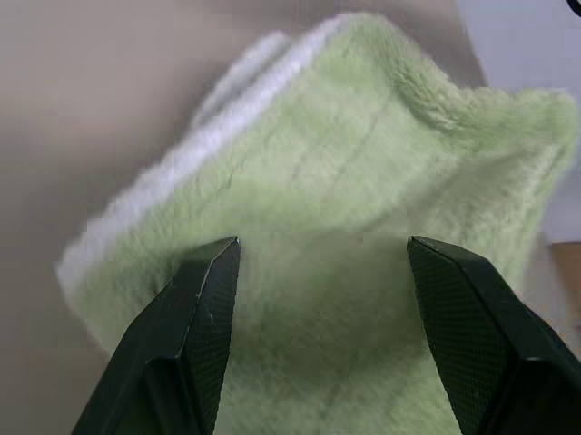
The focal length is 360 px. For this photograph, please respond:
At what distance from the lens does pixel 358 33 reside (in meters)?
0.124

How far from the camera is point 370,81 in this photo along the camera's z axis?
4.97 inches

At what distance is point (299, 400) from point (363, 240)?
4.8 centimetres

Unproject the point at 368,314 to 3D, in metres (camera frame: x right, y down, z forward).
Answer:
(0.021, 0.025, 0.095)

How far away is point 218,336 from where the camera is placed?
0.075 meters

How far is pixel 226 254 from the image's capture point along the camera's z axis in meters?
0.078

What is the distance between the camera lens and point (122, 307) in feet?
0.261

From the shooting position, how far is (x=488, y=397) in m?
0.064

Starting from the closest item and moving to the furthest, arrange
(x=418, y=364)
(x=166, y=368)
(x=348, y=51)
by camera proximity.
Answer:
(x=166, y=368) → (x=418, y=364) → (x=348, y=51)

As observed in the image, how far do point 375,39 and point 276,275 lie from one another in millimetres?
90

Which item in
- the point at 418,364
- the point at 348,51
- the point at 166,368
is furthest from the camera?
the point at 348,51

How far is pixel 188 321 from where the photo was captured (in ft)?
0.209

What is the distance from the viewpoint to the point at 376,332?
0.307 ft

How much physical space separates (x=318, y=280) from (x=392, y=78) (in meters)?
0.079

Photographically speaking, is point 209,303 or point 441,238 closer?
point 209,303

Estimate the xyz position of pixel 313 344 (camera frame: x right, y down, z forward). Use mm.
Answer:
(6, 32, 91)

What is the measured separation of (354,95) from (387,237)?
0.051 meters

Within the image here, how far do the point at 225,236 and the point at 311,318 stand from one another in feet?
0.103

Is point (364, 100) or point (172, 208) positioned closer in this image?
point (172, 208)

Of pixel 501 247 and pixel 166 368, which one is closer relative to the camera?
pixel 166 368

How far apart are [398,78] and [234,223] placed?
3.18 inches

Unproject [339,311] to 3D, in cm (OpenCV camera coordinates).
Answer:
(1.3, 2.5, 9.5)

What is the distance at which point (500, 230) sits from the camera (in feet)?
0.364
